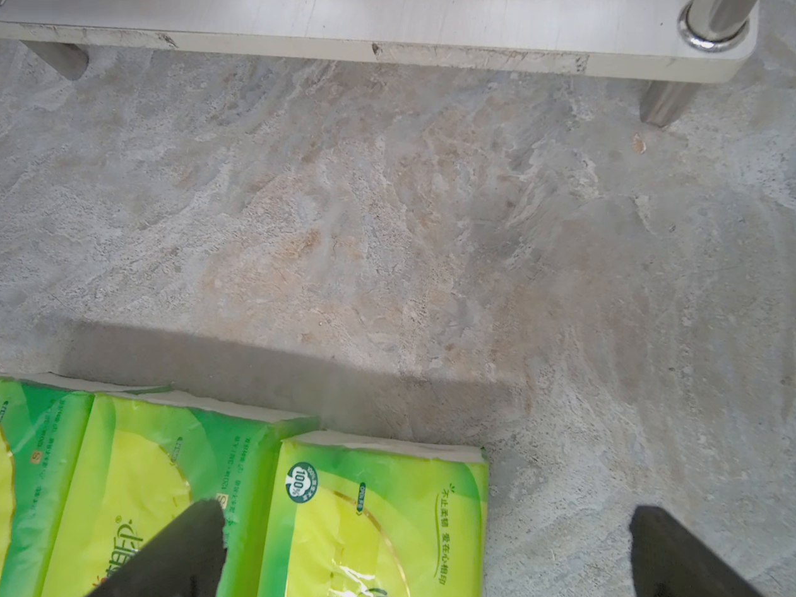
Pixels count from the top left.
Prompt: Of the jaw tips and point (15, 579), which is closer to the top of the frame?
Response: The jaw tips.

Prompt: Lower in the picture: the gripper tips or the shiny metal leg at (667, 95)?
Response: The gripper tips.

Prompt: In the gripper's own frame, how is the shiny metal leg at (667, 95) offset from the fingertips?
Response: 14.0 centimetres right, 6.7 centimetres up and 20.4 centimetres forward.

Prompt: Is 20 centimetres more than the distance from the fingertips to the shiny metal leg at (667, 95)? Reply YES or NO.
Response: NO.

